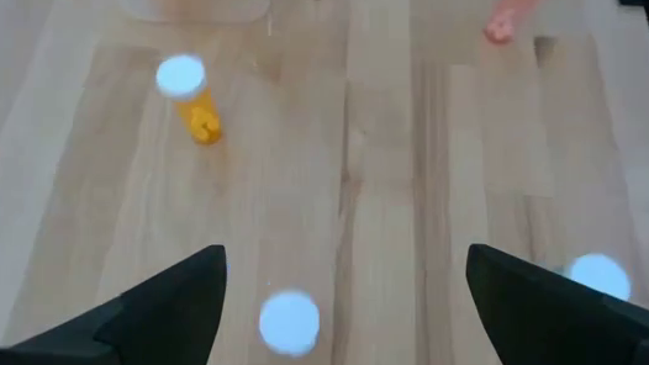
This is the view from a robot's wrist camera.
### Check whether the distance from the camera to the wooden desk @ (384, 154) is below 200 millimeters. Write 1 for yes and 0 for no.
0

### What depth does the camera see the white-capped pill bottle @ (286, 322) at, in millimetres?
About 167 millimeters.

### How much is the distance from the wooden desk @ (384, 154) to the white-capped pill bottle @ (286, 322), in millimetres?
About 137 millimeters.

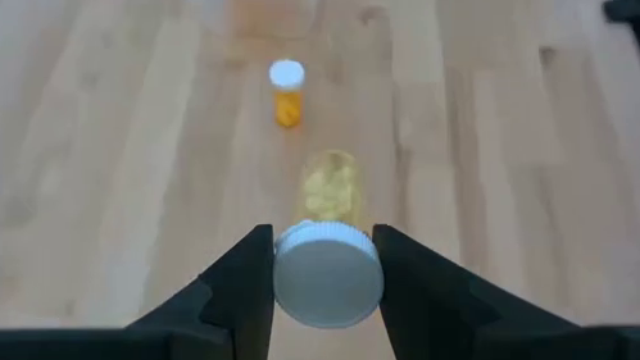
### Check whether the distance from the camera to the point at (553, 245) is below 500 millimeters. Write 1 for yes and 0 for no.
1

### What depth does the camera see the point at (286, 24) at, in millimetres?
About 385 millimeters.

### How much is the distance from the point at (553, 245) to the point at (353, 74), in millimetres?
About 215 millimeters.

